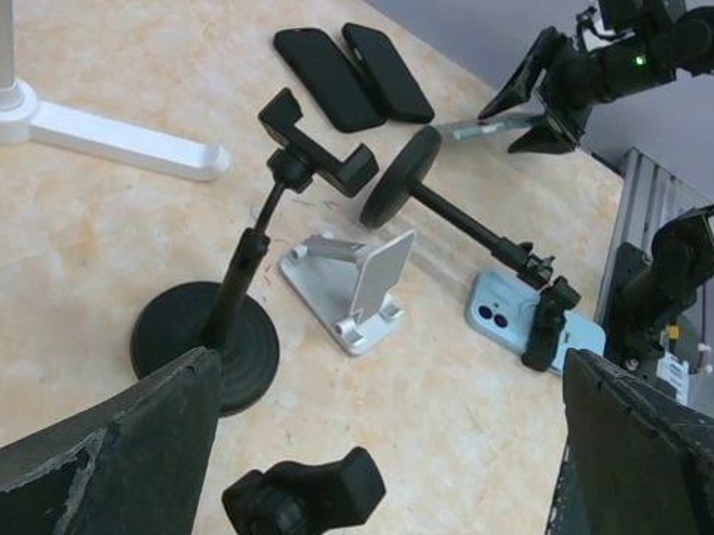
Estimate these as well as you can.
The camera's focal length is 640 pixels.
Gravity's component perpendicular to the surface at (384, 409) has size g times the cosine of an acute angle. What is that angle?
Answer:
Approximately 0 degrees
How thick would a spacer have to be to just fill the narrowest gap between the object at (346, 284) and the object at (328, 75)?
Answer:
Approximately 179 millimeters
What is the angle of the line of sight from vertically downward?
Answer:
Approximately 41 degrees
